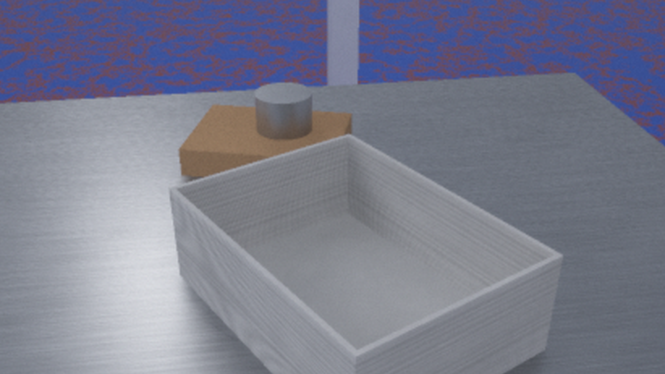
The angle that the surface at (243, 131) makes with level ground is 0 degrees.
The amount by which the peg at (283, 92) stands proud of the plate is 24 mm.
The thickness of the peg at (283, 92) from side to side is 36 mm.
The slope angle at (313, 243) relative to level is 0 degrees.
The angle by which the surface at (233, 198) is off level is 90 degrees.
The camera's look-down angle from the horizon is 28 degrees.
